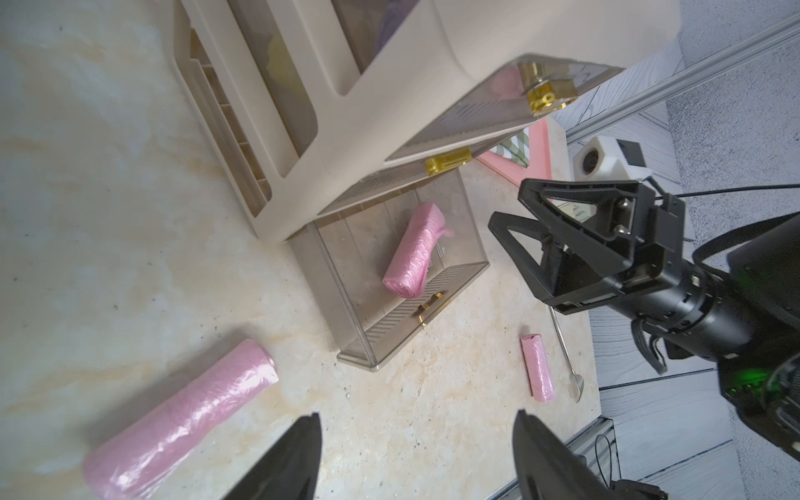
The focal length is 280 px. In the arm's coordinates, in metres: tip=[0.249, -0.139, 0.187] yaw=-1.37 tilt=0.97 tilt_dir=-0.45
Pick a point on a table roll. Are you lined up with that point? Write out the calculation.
Table roll: pixel (181, 416)
Spot straight below the gripper: (275, 379)
Gap right in the image ~ -0.051 m
Gap up in the image ~ -0.016 m
Image right, in the arm's axes = (cos(yaw), sin(yaw)) = (cos(-1.37), sin(-1.37)) = (0.199, -0.980)
Image up, in the arm's axes = (-sin(yaw), cos(yaw)) = (0.980, 0.199)
Move = gap right * image right + gap up * image up = -0.051 * (0.199, -0.980) + (-0.016) * (0.980, 0.199) = (-0.026, 0.047) m
New position = tip + move = (0.249, -0.139) + (-0.026, 0.047) = (0.223, -0.092) m
Distance to move = sqrt((-0.026)**2 + 0.047**2) = 0.054 m
Lined up (within 0.02 m)? 0.054 >= 0.02, so no
